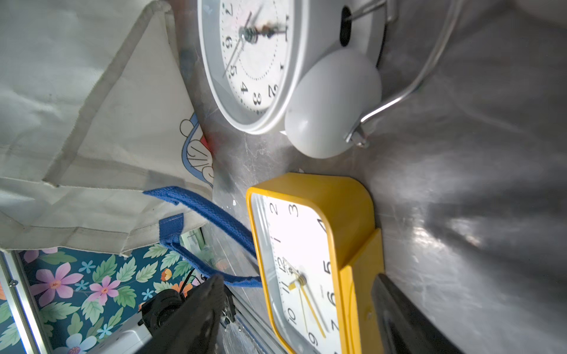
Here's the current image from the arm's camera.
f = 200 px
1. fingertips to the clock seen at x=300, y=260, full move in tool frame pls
0.2 in to the right, 1.1 in down, 1.5 in forward
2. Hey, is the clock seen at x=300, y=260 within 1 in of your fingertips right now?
nope
